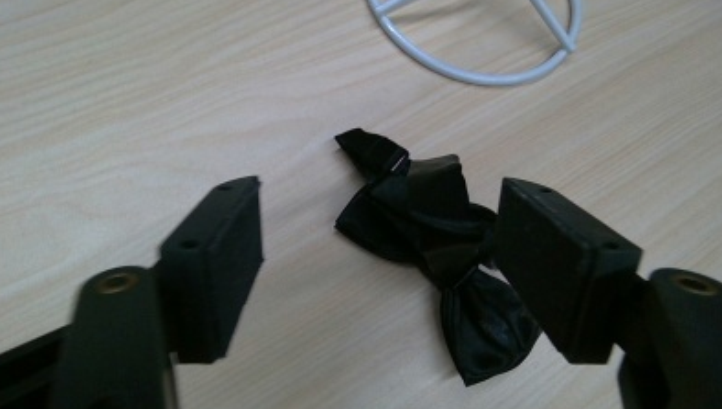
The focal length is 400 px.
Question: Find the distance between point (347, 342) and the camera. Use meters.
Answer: 0.171 m.

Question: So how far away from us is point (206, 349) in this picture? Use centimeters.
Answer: I'd estimate 7.4 cm.

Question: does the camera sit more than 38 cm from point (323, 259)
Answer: no

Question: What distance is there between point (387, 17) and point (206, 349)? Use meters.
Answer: Around 0.203 m, point to point.

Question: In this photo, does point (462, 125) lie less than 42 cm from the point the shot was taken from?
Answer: yes

